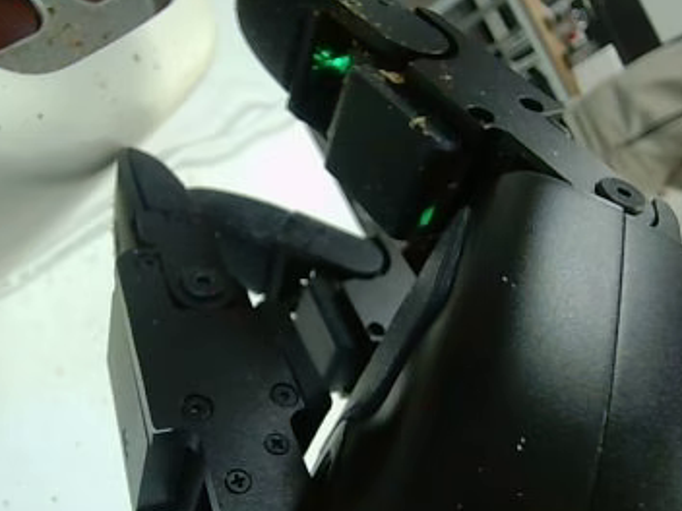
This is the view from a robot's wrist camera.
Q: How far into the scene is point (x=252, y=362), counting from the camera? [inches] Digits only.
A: 3.1
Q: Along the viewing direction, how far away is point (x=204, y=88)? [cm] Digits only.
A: 45.0
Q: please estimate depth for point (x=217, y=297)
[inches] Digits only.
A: 3.4
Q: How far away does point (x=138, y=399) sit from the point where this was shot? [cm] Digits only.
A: 7.4
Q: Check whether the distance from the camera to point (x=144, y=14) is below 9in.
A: Yes.
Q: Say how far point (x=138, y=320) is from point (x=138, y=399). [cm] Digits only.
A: 1.2
